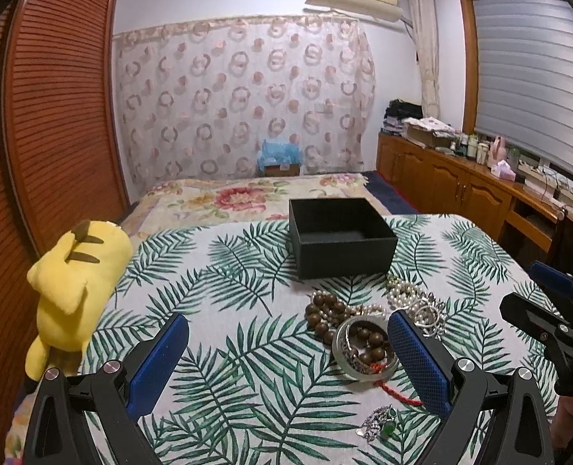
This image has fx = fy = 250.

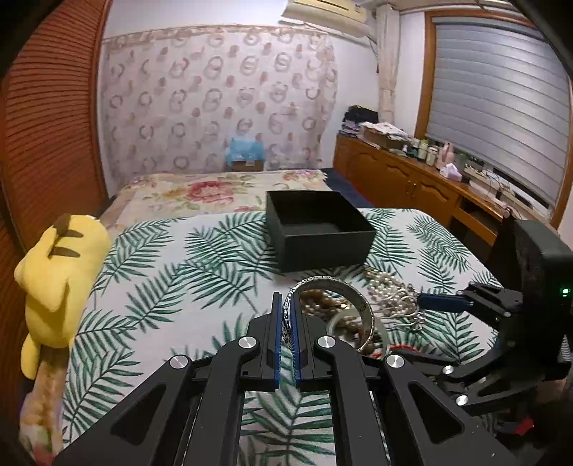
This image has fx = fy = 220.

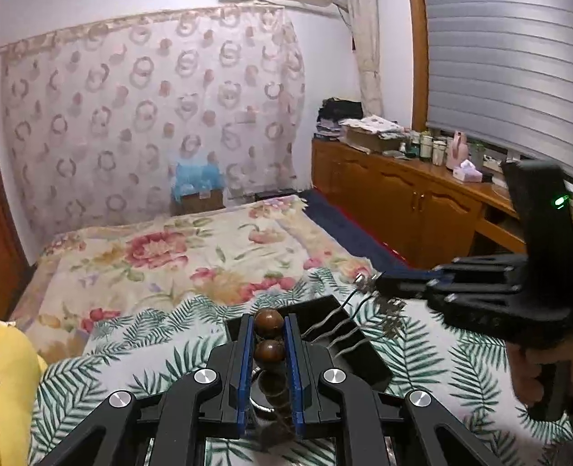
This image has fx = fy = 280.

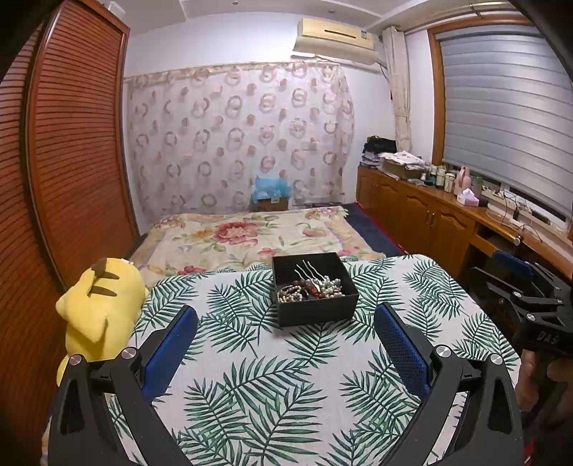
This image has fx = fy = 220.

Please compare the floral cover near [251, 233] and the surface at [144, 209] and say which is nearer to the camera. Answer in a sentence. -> Pretty sure it's the floral cover near [251, 233].
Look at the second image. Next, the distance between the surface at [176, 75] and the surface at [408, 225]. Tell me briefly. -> Straight line: 210.0 cm.
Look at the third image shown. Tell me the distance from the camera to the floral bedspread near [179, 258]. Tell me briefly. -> 100.2 cm, roughly.
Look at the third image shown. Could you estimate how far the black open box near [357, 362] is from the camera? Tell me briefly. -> Around 26.4 cm.
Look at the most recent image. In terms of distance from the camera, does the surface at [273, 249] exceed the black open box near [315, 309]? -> yes
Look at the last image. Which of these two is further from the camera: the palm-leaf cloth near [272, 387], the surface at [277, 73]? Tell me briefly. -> Farther: the surface at [277, 73]
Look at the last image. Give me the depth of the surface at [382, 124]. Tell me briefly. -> 206.7 cm from the camera.
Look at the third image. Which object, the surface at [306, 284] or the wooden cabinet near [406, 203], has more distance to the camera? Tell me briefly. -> The wooden cabinet near [406, 203], by depth.
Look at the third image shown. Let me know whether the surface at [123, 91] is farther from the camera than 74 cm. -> yes
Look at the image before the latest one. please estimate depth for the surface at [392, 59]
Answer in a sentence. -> The camera is 176.0 cm from the surface at [392, 59].
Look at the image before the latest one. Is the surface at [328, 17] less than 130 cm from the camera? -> no
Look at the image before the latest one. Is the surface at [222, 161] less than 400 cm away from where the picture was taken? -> yes
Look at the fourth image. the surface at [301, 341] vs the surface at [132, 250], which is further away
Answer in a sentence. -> The surface at [132, 250] is further.
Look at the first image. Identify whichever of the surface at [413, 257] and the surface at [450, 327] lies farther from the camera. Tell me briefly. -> The surface at [413, 257], I'd say.
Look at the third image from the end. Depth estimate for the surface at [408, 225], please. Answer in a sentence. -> The depth is 41.7 cm.
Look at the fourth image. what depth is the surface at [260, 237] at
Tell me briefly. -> Somewhere near 123.3 cm.
